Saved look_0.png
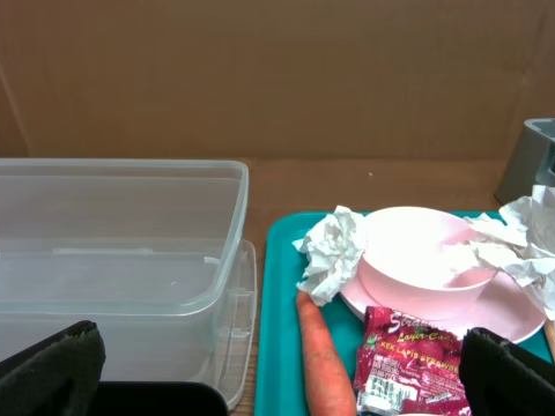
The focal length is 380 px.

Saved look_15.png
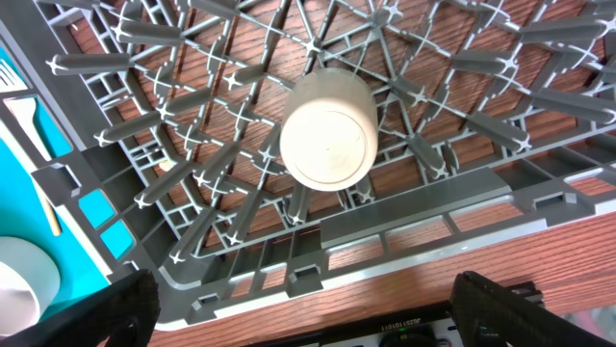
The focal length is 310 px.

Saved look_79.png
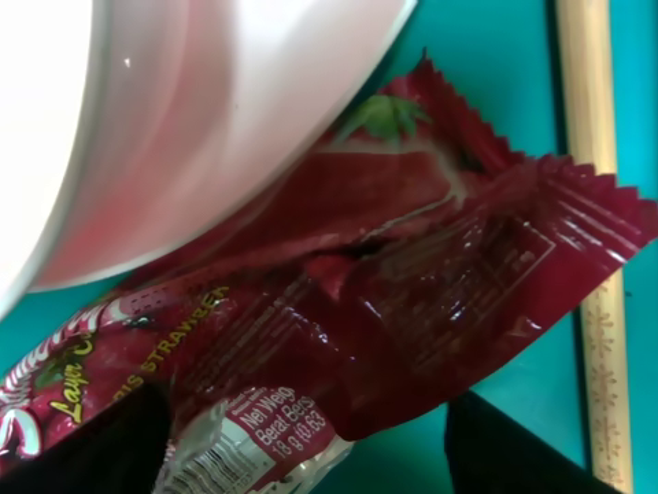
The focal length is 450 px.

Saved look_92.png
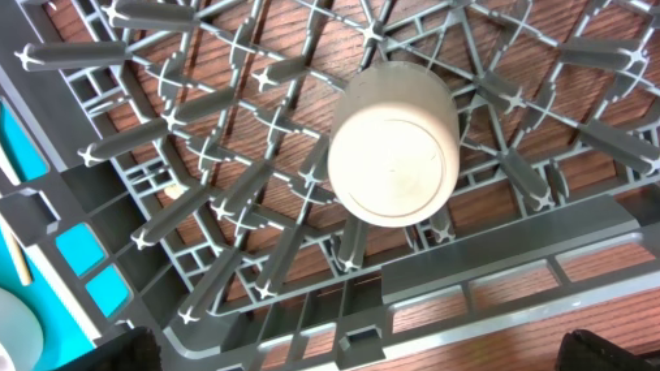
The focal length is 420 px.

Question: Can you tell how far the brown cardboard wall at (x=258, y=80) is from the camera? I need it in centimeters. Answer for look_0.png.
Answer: 55.7

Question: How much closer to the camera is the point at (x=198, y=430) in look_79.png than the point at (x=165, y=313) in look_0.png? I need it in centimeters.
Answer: 10.5

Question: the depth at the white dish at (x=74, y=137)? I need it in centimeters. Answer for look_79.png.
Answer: 4.0

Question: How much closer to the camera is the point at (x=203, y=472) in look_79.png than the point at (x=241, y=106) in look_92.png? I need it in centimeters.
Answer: 20.8

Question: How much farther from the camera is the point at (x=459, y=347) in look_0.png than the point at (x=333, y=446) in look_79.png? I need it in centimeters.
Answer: 15.6

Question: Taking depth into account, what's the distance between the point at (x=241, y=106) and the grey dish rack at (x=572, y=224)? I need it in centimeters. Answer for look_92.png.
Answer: 23.1

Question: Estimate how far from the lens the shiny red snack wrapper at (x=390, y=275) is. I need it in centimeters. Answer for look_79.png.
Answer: 8.1

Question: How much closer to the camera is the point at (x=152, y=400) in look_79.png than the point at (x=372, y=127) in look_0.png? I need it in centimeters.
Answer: 50.4

